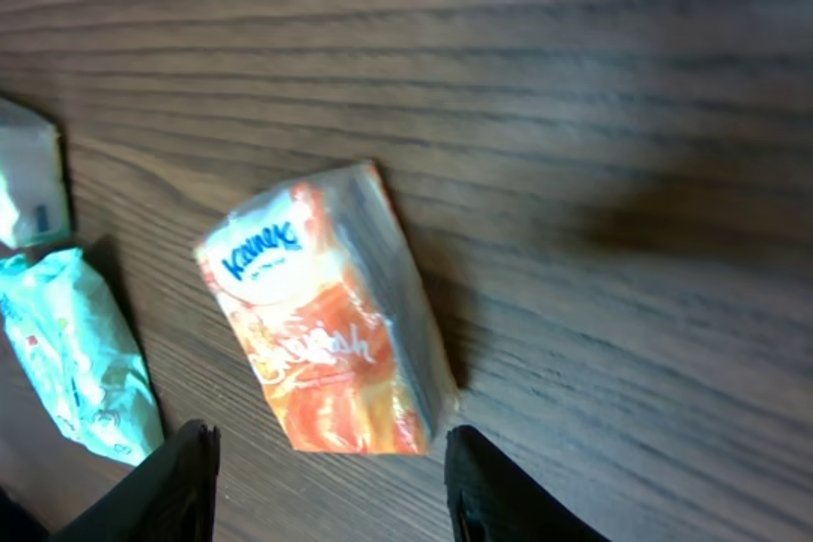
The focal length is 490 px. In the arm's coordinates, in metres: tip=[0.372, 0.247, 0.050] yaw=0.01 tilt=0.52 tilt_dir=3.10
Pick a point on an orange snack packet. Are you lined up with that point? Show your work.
Orange snack packet: pixel (306, 262)
Where the gripper would land: (407, 366)
Offset right in the image: about -0.025 m
Offset up in the image: about 0.024 m
Image right, in the arm's axes = (cos(yaw), sin(yaw)) = (cos(0.01), sin(0.01)) = (1.000, 0.010)
Image up, in the arm's axes = (-sin(yaw), cos(yaw)) = (-0.010, 1.000)
Move = offset right * image right + offset up * image up = -0.025 * (1.000, 0.010) + 0.024 * (-0.010, 1.000) = (-0.025, 0.024) m
New position = tip + move = (0.372, 0.247) + (-0.025, 0.024) = (0.347, 0.271) m
Distance to move = sqrt((-0.025)^2 + 0.024^2) = 0.035 m
Lined up (within 0.02 m)? 0.035 >= 0.02, so no
